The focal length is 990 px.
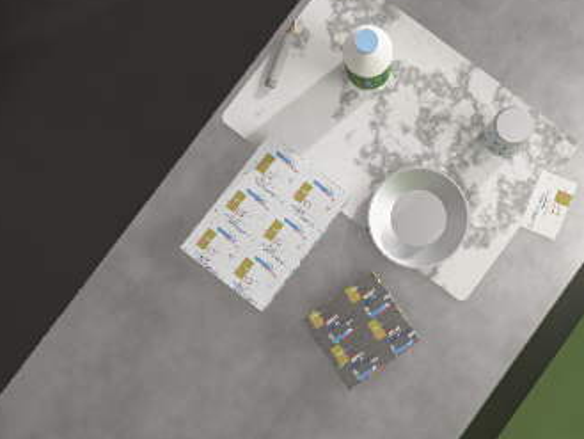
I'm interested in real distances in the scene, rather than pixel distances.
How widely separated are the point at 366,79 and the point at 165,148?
112.6 cm

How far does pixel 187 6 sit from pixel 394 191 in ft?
3.810

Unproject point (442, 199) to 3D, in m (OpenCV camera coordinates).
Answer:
(0.212, -0.027, 1.389)

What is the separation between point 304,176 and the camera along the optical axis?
136.1cm

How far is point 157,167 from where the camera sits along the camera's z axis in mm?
2367

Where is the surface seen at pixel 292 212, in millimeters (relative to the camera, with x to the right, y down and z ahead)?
(0, -10, 1361)

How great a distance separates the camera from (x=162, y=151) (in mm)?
2367

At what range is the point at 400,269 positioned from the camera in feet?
4.589

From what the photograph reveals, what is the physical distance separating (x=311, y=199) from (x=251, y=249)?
10.6 cm

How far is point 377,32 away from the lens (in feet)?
4.143

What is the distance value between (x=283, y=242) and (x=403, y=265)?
170 millimetres

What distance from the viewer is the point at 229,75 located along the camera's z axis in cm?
236.1

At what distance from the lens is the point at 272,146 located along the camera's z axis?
1367 mm

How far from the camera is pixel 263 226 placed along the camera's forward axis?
4.473ft

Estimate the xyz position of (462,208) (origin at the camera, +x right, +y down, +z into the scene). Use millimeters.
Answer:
(238, -14, 1374)

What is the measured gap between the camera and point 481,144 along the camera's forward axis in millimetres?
1393
